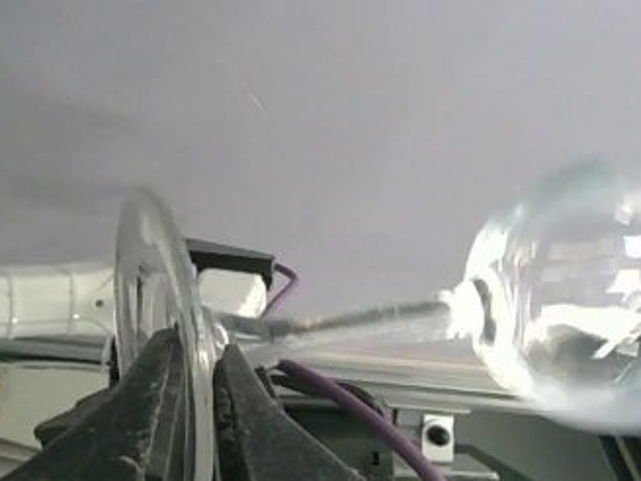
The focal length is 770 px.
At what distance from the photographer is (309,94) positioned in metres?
0.734

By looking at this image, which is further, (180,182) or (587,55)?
(180,182)

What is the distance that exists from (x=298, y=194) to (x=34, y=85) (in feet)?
0.936

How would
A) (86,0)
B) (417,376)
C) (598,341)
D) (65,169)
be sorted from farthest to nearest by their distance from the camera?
1. (417,376)
2. (65,169)
3. (86,0)
4. (598,341)

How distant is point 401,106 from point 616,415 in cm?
57.1

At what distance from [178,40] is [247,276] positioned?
249 mm

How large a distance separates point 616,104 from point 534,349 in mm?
619

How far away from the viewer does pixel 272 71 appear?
2.362 ft

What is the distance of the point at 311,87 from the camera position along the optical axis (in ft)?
2.395

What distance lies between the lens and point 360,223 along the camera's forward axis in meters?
0.817

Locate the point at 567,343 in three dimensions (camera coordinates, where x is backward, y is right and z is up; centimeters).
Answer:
(-19.2, 5.8, -2.5)

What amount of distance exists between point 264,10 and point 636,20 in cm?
32.1

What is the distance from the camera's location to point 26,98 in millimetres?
726

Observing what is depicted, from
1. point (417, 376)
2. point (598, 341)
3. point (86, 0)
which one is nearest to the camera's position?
point (598, 341)

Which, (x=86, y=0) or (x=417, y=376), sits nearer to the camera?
(x=86, y=0)

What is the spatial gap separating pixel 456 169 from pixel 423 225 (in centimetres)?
7.2

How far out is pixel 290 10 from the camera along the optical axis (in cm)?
68.9

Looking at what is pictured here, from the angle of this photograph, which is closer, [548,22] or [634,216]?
[634,216]

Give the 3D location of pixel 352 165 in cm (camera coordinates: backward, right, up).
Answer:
(-77.8, 3.0, 7.5)

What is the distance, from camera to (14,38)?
0.691m

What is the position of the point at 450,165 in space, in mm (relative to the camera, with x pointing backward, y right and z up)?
(-780, 125, 74)

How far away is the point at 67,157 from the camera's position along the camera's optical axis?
2.504 ft

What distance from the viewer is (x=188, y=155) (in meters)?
0.766
